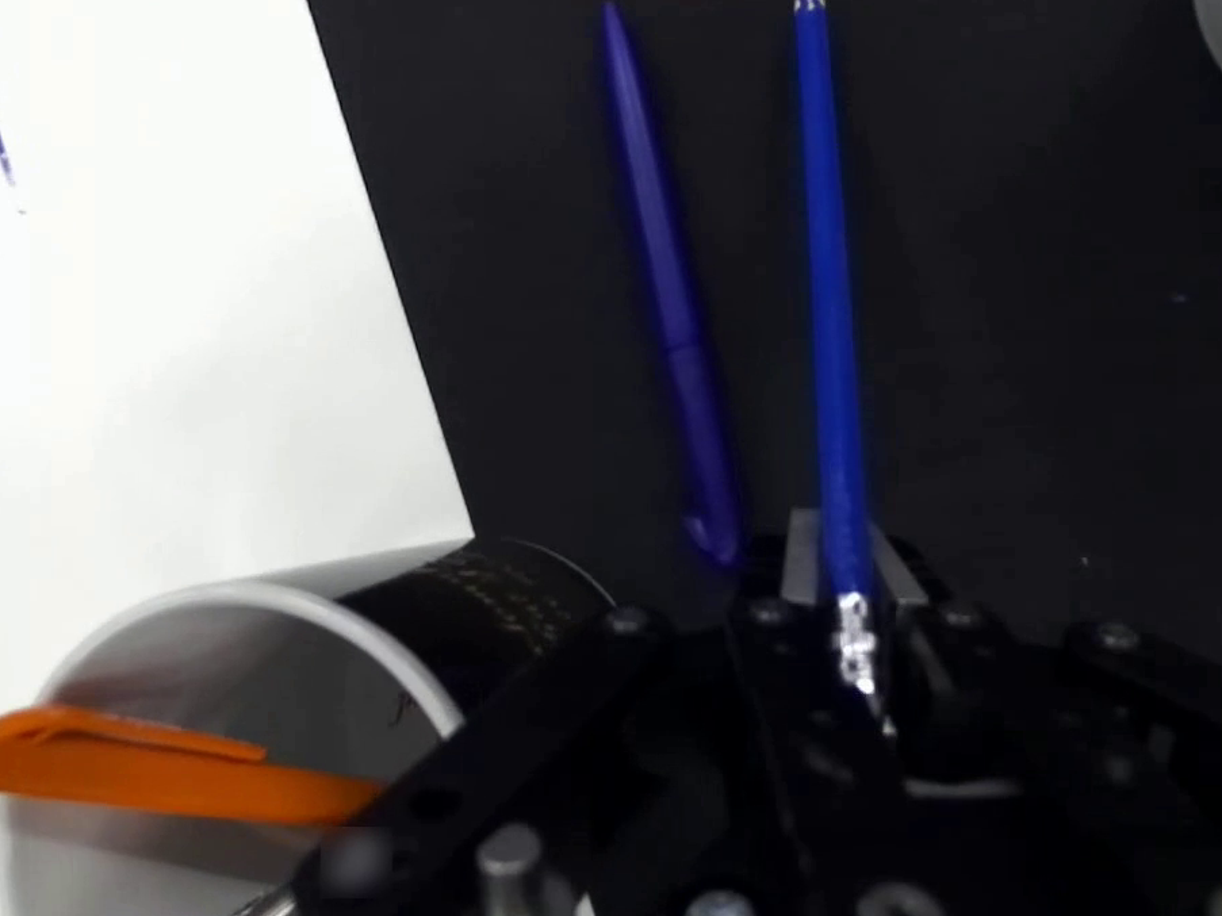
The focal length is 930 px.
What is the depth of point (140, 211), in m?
0.261
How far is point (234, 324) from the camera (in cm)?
25.4
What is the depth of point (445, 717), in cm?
13.2
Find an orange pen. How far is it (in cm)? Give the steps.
Location: (159, 770)
Edge pixels: (110, 808), (121, 718)
Size in pixels = √((121 − 110)² + (808 − 718)²) = 91 px
Physical size ≈ 1.4 cm
Depth = focal length × physical size ÷ size in pixels = 930 × 1.4 ÷ 91 = 14.3 cm
